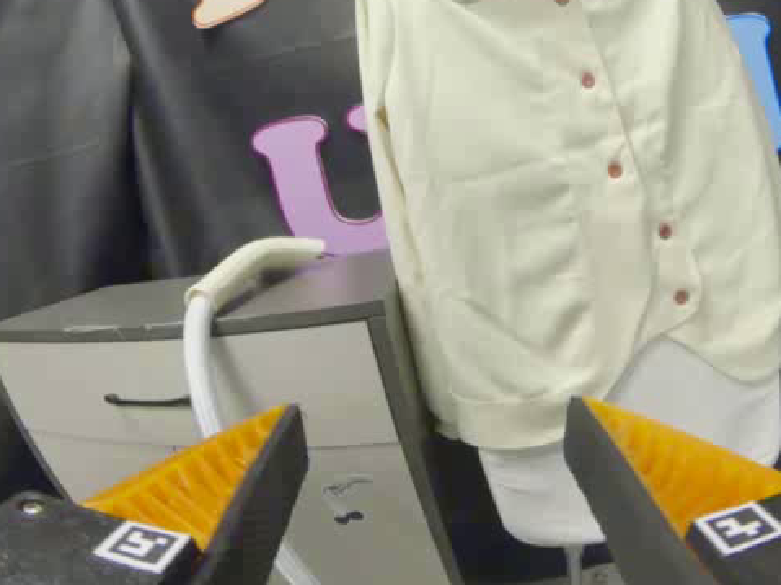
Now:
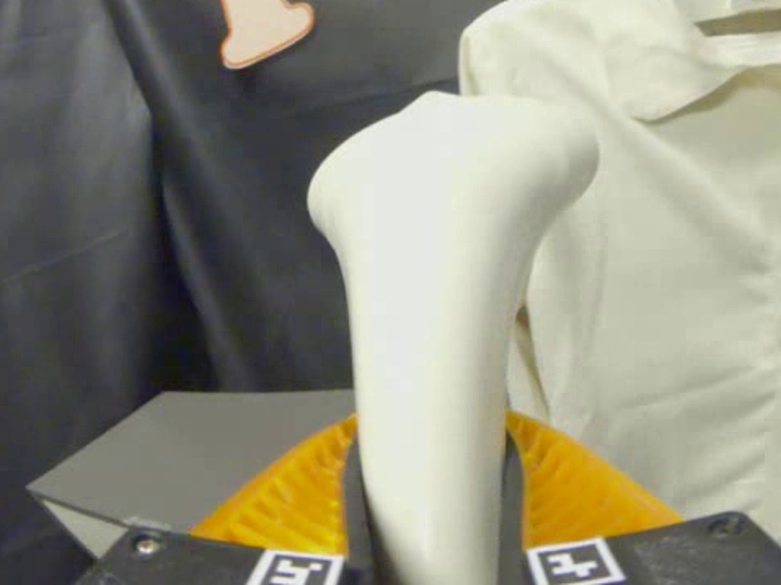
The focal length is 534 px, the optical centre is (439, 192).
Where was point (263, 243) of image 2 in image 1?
[209, 172]
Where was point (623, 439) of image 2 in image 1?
[455, 211]
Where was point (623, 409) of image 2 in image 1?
[450, 184]
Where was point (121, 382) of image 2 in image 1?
[75, 266]
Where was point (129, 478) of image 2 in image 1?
[74, 314]
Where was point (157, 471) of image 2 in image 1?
[99, 309]
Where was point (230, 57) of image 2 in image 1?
[200, 19]
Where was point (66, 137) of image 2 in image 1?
[62, 68]
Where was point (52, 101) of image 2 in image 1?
[56, 41]
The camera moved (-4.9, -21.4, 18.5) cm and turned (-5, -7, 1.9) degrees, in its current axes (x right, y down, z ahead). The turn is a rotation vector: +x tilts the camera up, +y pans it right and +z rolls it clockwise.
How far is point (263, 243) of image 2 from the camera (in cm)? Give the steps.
Match in image 1: (209, 172)
Lens distortion: too large to triangulate
Depth by eye ≈ 79.9 cm
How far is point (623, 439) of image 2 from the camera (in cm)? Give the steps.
Match in image 1: (455, 211)
Lens distortion: too large to triangulate
Depth by eye ≈ 30.5 cm
